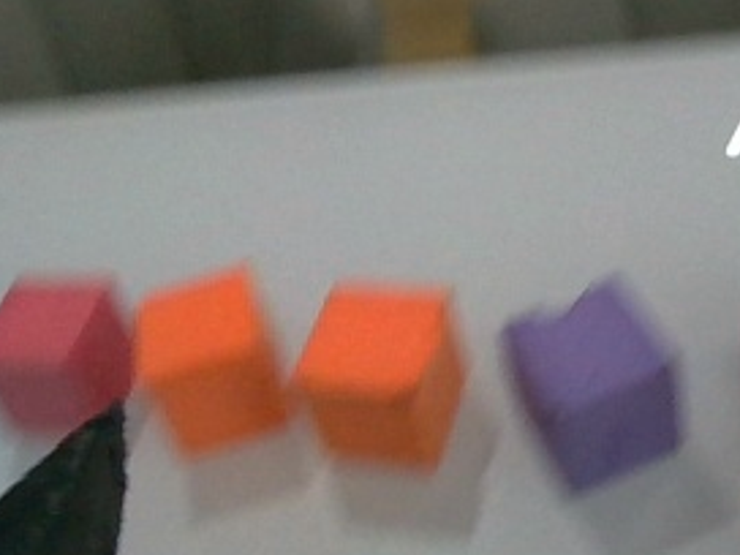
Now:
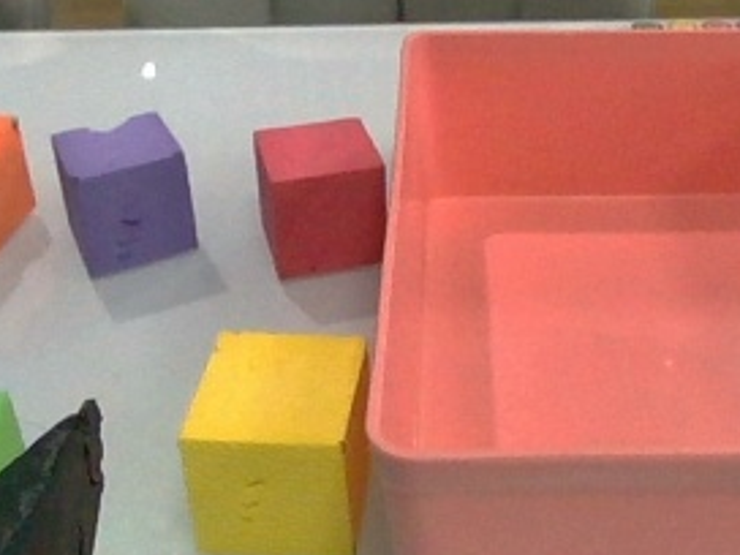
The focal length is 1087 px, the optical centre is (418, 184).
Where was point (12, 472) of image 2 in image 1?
on the gripper
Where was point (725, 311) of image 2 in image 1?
out of view
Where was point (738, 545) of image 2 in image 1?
out of view
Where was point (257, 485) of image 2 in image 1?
out of view
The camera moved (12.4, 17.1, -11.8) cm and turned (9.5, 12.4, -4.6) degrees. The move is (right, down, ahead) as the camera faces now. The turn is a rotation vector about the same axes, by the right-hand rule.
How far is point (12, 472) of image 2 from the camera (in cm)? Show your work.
Same point in image 1: it moves with the camera, so can't triangulate
Estimated depth ≈ 8.8 cm
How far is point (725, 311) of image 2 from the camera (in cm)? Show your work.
Same point in image 1: out of view, so can't triangulate
Estimated depth ≈ 54.2 cm
